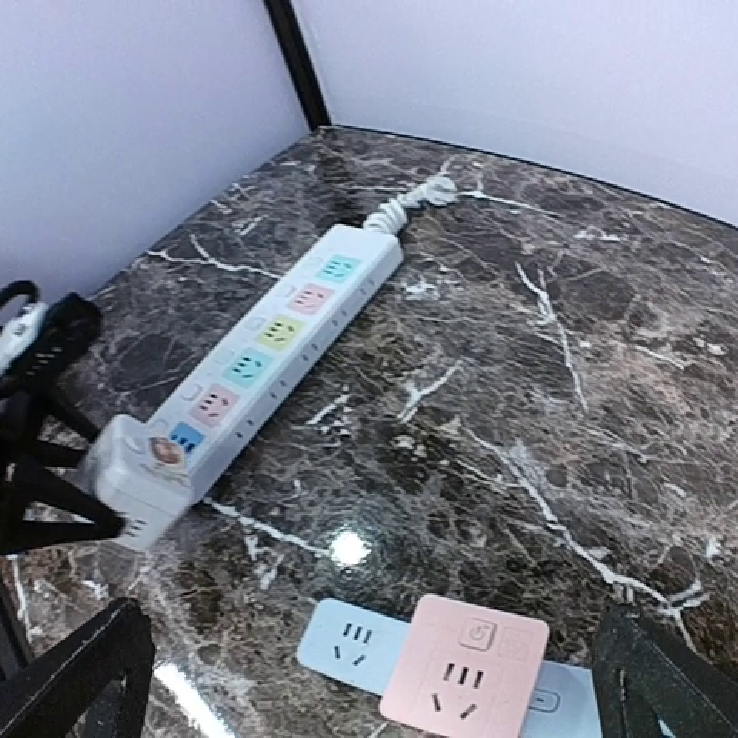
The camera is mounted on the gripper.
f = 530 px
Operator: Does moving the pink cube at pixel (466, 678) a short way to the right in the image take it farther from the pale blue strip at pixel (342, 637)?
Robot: yes
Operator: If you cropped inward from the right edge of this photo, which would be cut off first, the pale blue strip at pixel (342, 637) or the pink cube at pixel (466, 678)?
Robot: the pink cube
